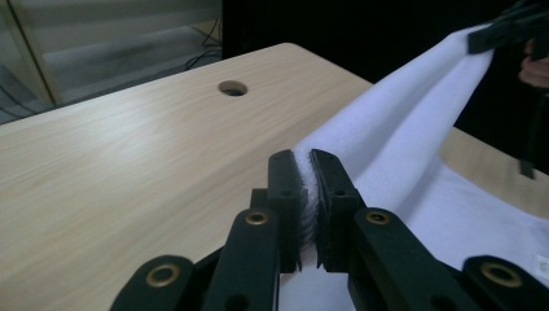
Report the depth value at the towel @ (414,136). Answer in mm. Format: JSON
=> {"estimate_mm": 192}
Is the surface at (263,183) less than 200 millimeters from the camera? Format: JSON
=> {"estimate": false}
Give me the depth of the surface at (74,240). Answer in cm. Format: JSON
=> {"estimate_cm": 24.8}
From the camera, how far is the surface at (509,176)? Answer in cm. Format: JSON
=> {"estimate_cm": 42.4}
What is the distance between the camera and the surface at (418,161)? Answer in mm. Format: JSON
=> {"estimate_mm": 184}
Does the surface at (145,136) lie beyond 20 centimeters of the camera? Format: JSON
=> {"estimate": true}
